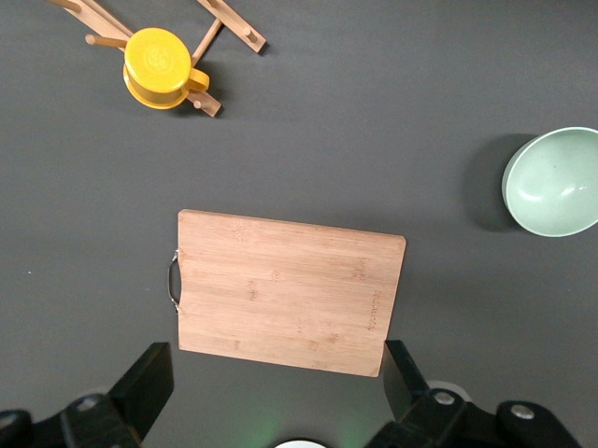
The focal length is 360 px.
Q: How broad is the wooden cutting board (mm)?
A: roughly 323 mm
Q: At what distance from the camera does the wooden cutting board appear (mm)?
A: It's roughly 550 mm from the lens.
